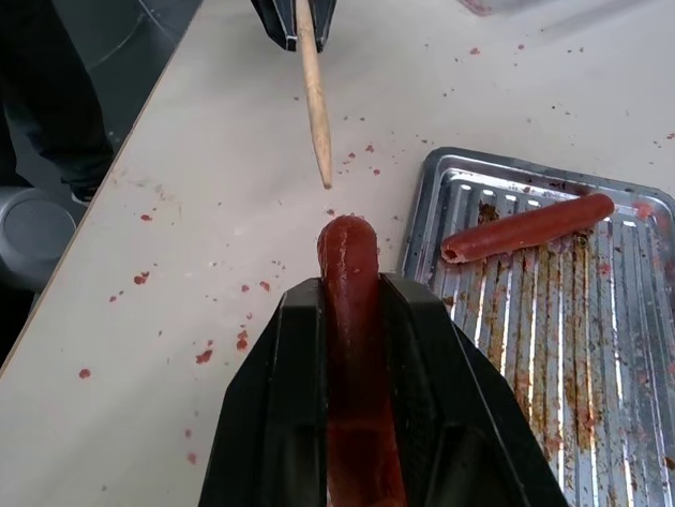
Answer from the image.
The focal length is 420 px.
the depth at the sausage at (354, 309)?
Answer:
That's 8.8 centimeters.
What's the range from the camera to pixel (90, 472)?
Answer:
I'd estimate 16.3 centimeters.
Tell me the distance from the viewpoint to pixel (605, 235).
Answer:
Roughly 22.3 centimeters from the viewpoint.
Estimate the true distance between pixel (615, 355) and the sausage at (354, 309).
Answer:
About 16.5 centimeters apart.
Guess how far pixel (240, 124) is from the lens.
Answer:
It's roughly 25.7 centimeters from the lens.
